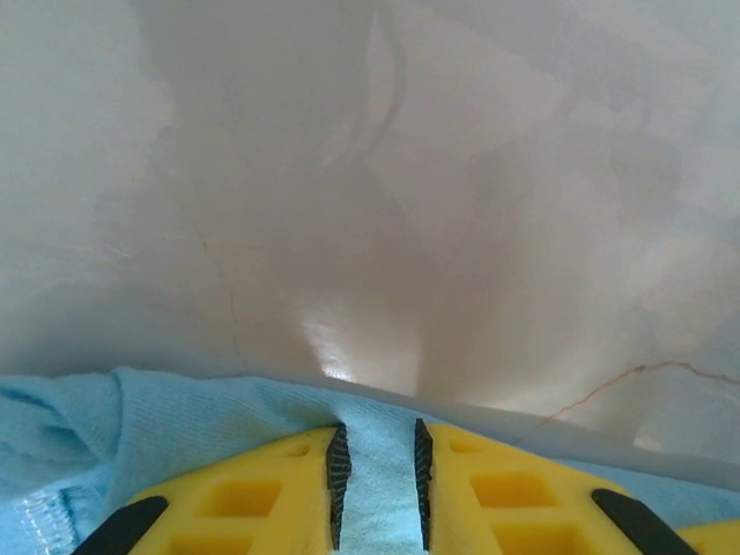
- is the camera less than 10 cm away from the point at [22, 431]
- Yes.
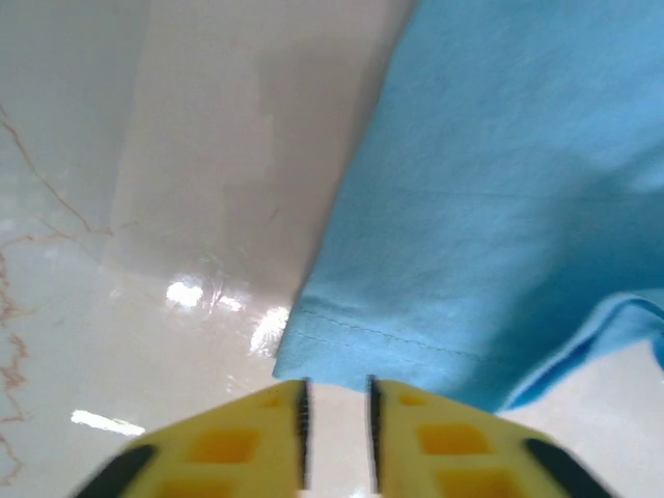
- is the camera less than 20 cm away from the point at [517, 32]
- Yes.
